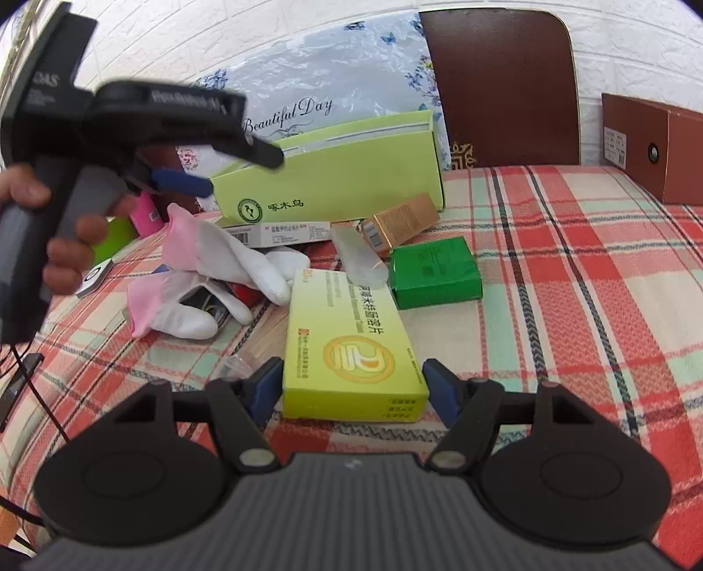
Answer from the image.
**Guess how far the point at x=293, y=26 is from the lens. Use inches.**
15.2 in.

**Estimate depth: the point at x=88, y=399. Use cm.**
21.7 cm.

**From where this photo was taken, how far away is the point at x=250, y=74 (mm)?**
429 mm.

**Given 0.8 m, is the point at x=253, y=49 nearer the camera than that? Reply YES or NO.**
YES.

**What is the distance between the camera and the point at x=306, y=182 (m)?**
0.348 m.

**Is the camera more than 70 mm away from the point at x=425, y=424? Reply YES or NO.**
YES.

